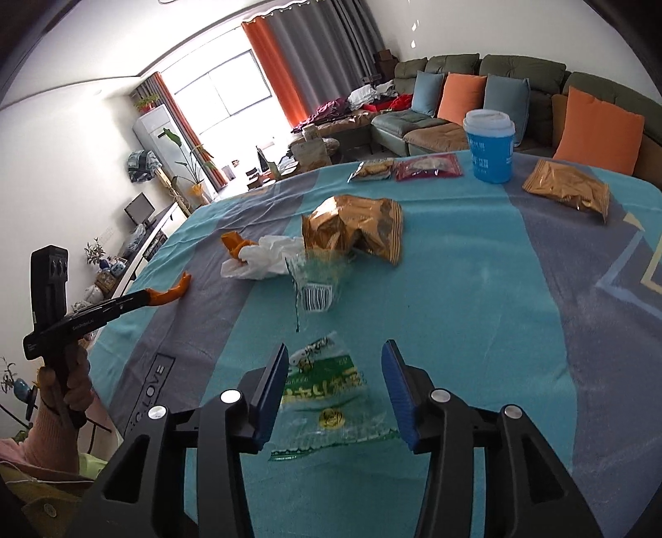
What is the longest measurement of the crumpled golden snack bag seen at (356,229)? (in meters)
0.089 m.
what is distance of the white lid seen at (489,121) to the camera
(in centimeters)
18.1 cm.
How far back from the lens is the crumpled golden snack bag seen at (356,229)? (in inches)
7.7 in.
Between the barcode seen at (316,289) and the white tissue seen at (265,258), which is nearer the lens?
The barcode.
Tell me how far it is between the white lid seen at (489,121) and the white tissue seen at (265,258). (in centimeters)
26.3 cm.
